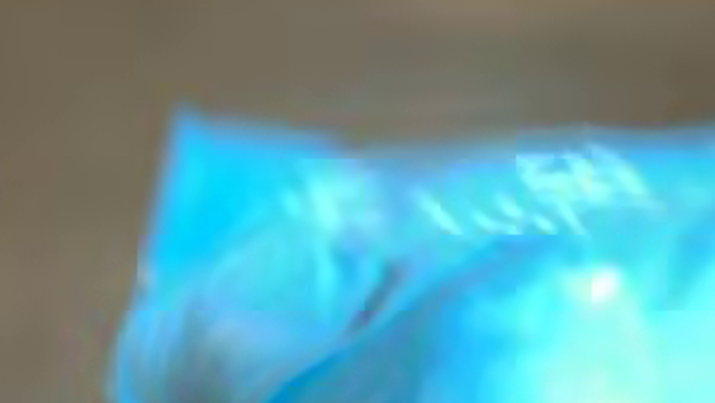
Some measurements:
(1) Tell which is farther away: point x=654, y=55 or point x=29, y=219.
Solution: point x=654, y=55
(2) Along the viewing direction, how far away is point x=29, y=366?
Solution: 414 millimetres
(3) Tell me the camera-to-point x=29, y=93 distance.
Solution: 467 millimetres
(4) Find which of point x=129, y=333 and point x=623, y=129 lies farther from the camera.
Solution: point x=623, y=129
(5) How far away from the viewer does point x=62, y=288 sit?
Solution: 430 millimetres
